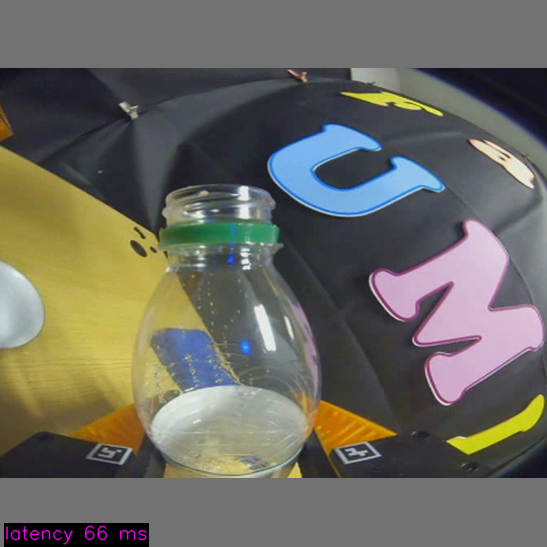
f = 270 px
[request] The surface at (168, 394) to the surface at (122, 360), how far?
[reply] about 19.7 centimeters
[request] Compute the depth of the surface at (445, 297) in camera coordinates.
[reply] about 40.6 centimeters
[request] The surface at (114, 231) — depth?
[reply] about 36.5 centimeters
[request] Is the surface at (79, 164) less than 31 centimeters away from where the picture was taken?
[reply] no
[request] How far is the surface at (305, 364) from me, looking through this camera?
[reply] about 7.6 centimeters
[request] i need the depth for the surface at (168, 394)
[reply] about 6.3 centimeters
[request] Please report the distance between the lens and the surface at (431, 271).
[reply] about 41.8 centimeters
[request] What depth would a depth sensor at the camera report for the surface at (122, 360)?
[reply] about 21.0 centimeters
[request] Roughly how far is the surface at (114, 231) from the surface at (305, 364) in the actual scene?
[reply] about 41.3 centimeters
